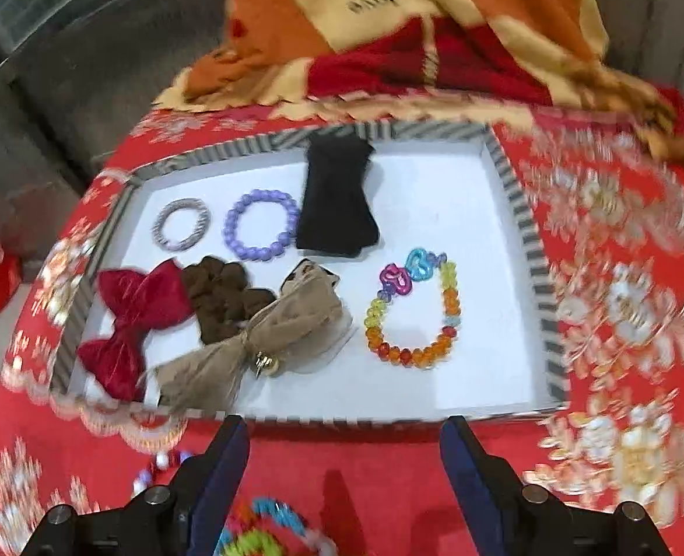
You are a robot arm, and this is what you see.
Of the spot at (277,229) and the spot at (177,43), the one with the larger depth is the spot at (177,43).
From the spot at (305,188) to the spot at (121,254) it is 18.1 cm.
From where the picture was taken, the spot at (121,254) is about 28.2 cm away.
